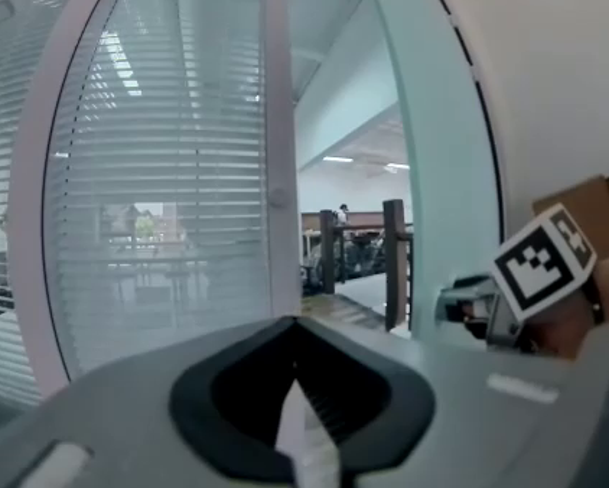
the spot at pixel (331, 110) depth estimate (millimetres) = 2274
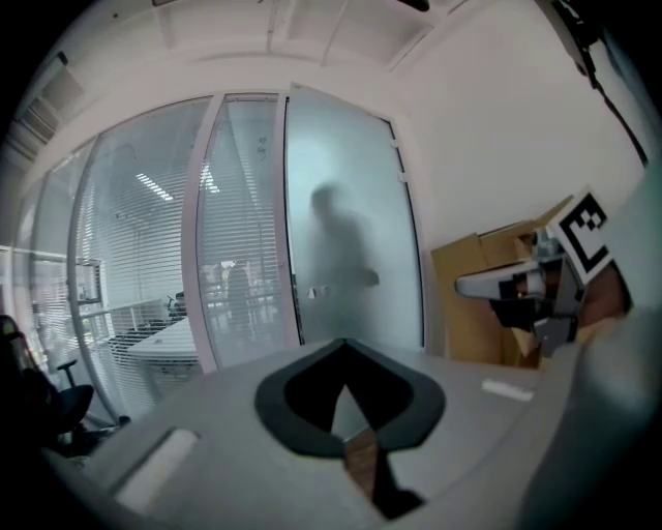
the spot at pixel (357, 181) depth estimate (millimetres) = 849
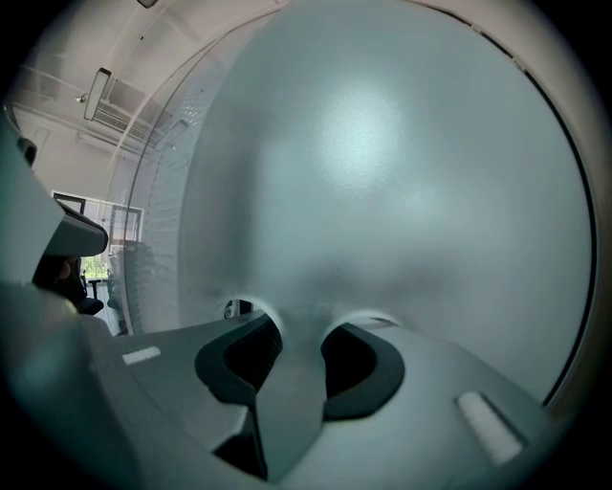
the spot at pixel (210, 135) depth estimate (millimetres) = 122
